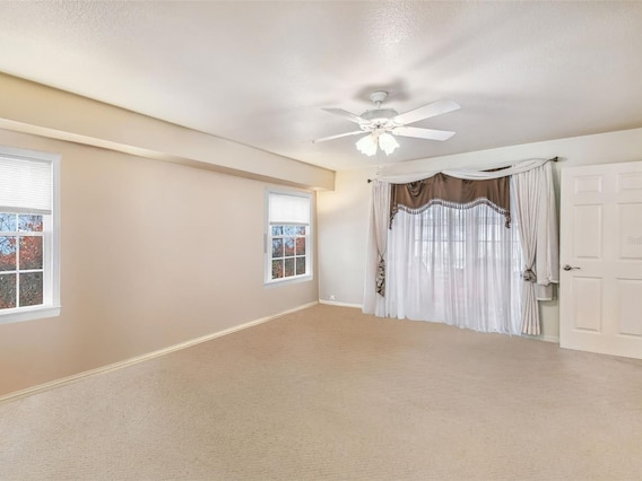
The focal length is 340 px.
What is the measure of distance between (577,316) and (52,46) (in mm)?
5404

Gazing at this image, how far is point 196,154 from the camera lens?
3780 millimetres

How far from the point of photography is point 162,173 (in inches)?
149

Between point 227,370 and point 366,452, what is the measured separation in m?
1.67

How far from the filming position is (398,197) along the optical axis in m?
5.42

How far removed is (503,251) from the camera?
461cm

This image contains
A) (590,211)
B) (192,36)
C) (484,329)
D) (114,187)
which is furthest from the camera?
(484,329)

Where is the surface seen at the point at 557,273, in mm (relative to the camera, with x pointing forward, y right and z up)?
(4230, 2841, -401)

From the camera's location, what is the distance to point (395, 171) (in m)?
5.58

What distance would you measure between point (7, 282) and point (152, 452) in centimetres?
195

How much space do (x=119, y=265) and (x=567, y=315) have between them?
4985 millimetres

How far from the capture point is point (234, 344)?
403 cm

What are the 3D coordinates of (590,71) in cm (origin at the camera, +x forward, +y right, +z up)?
(255, 194, 122)

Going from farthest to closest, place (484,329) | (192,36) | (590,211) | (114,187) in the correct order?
(484,329)
(590,211)
(114,187)
(192,36)

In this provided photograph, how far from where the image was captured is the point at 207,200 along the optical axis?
4.32m

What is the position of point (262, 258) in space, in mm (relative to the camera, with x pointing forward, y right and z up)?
(5164, -899, -267)

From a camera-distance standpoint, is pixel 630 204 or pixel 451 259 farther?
pixel 451 259

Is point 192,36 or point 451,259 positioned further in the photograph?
point 451,259

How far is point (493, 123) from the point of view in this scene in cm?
368

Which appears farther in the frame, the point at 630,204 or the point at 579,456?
the point at 630,204

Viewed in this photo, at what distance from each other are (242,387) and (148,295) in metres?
1.59

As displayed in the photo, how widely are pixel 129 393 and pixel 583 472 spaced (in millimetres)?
3135

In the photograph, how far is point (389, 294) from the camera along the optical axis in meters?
5.47
